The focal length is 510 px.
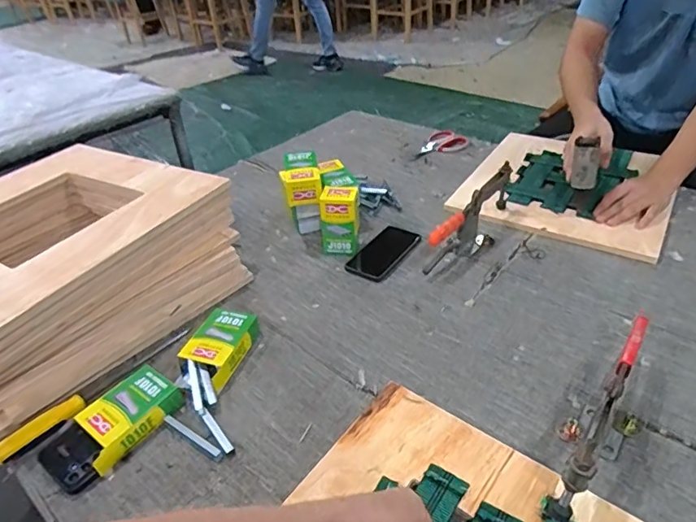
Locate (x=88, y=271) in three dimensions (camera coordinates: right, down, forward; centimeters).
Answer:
(-35.3, 1.5, 68.6)

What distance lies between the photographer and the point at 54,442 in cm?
64.5

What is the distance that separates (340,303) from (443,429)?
0.29 meters

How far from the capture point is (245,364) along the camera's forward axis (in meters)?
0.74

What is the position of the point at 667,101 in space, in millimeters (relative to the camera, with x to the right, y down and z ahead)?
(773, -387, 1224)

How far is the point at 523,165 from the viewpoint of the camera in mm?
1169

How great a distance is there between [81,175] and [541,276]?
2.763 ft

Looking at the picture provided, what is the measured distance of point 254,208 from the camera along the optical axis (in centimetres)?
111.7

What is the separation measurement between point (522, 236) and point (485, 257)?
0.10m

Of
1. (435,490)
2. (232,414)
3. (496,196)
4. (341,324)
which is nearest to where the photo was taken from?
(435,490)

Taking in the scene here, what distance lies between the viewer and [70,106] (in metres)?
1.46

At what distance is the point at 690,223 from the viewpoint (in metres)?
0.96

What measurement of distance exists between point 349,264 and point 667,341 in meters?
0.51

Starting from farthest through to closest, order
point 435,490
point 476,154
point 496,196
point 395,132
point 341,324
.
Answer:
point 395,132 → point 476,154 → point 496,196 → point 341,324 → point 435,490

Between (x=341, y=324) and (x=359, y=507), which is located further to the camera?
(x=341, y=324)

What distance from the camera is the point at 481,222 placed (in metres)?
1.00

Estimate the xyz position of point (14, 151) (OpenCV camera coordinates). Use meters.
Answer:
(-0.832, -0.273, 1.259)

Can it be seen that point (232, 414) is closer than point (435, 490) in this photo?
No

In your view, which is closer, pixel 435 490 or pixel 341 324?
pixel 435 490

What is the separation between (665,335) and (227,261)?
68.8 cm

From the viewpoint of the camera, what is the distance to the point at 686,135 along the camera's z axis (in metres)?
0.99

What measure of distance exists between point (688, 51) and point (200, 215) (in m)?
1.10

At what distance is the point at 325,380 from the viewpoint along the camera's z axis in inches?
27.73
